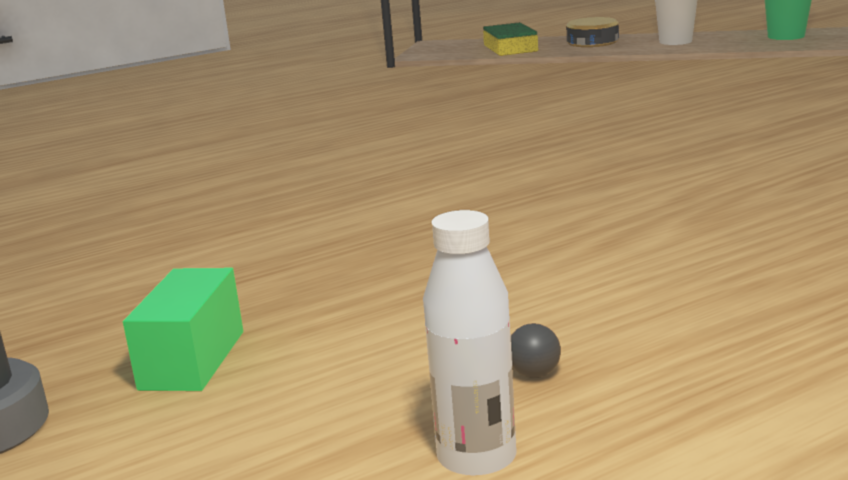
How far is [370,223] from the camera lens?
95.6 centimetres

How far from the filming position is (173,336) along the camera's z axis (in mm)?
663

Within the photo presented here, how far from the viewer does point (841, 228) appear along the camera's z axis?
0.851m

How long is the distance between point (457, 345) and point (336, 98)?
972 millimetres

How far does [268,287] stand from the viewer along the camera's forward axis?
83.2 cm

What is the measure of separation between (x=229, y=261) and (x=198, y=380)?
23.4 centimetres

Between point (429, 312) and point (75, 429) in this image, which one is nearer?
point (429, 312)

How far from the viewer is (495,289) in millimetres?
531

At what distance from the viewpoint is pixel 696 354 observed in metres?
0.669

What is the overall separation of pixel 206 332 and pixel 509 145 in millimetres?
566

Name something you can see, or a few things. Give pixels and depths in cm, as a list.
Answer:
- bottle (469, 349): 53.2 cm
- ball (534, 350): 63.7 cm

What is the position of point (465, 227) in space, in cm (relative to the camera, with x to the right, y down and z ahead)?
(2.2, -0.7, 51.9)

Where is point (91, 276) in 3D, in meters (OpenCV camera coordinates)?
(-0.297, 0.033, 0.887)

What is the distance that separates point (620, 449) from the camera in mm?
574

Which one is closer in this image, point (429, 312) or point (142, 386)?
point (429, 312)

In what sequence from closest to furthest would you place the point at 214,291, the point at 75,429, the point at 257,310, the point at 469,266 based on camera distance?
1. the point at 469,266
2. the point at 75,429
3. the point at 214,291
4. the point at 257,310

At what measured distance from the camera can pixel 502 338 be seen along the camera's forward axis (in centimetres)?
53.9

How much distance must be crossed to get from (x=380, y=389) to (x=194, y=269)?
0.590ft
